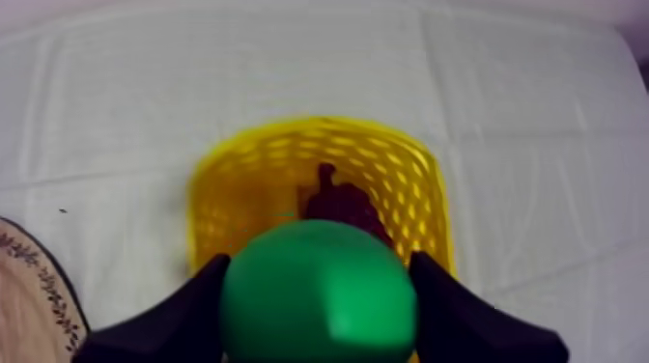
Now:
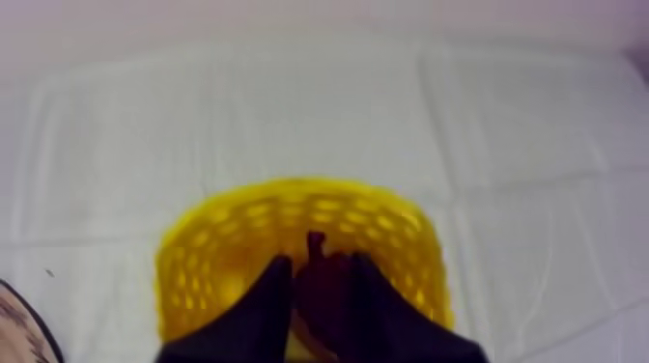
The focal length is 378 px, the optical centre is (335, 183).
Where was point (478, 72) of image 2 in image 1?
[478, 28]
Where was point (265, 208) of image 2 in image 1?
[285, 142]
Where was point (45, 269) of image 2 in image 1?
[58, 208]
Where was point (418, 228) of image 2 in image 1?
[425, 164]
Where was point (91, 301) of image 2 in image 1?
[104, 234]
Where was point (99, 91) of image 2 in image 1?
[110, 28]
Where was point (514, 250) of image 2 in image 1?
[501, 195]
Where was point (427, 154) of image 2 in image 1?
[427, 100]
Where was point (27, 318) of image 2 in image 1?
[38, 255]
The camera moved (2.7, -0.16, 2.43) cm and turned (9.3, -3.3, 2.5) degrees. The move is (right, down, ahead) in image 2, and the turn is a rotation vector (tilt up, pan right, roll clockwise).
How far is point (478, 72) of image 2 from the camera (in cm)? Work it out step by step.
In image 1: (478, 28)
Lens distortion: too large to triangulate
Depth by eye ≈ 42.5 cm
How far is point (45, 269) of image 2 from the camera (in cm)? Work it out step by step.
In image 1: (58, 208)
Lens distortion: too large to triangulate
Depth by eye ≈ 28.4 cm
